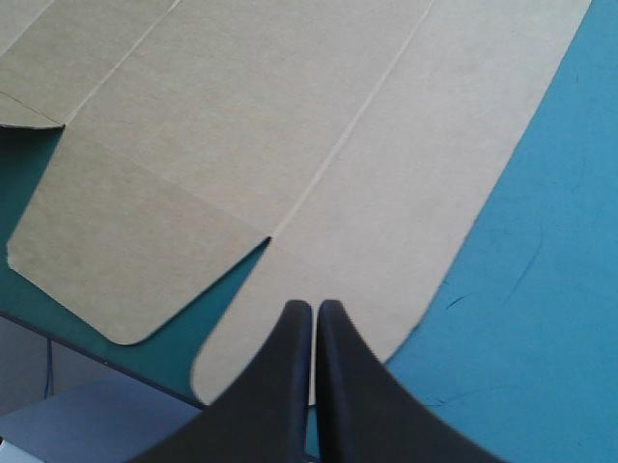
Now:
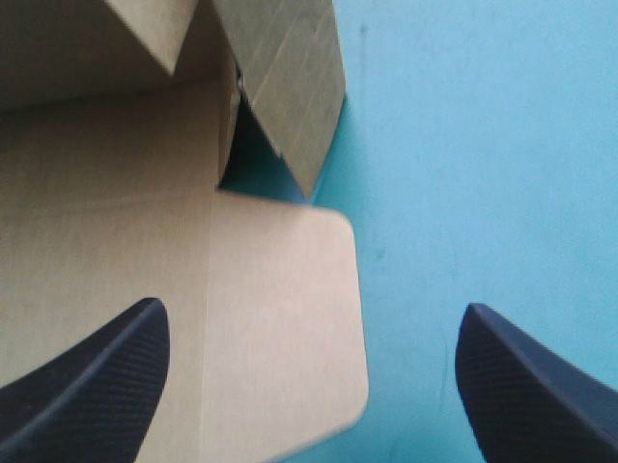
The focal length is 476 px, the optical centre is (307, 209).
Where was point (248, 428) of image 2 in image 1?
[321, 246]
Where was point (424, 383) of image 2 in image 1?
[501, 270]
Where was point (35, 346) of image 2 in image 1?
[151, 112]
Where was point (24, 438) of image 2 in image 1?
on the gripper
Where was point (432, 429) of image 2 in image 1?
[493, 310]
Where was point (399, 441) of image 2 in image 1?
[458, 308]
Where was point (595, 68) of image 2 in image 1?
out of view
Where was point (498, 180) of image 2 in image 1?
out of view
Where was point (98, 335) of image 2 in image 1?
on the gripper
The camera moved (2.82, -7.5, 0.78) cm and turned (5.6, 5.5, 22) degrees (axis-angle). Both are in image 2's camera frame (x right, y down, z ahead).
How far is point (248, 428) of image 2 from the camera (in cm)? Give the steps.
In image 1: (321, 246)
Lens distortion: small
Without the rotation = (321, 246) rotated by (-5.6, -5.5, -22) degrees = (298, 293)
Shift in y = 293 − 428 = -135 px
Pixels from centre = 293 − 209 = 84 px
Depth = (focal length × move down − pixels from centre × move ahead) ÷ shift = (476 × (-7.5) − 84 × 0.78) ÷ (-135) = (-3570 − 65.52) ÷ (-135) = -3635.52 ÷ (-135) = 26.9 cm
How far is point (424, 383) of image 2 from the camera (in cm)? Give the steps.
In image 1: (501, 270)
Lens distortion: small
Without the rotation = (501, 270) rotated by (-5.6, -5.5, -22) degrees = (469, 247)
Shift in y = 247 − 383 = -136 px
Pixels from centre = 247 − 209 = 38 px
Depth = (focal length × move down − pixels from centre × move ahead) ÷ shift = (476 × (-7.5) − 38 × 0.78) ÷ (-136) = (-3570 − 29.64) ÷ (-136) = -3599.64 ÷ (-136) = 26.5 cm
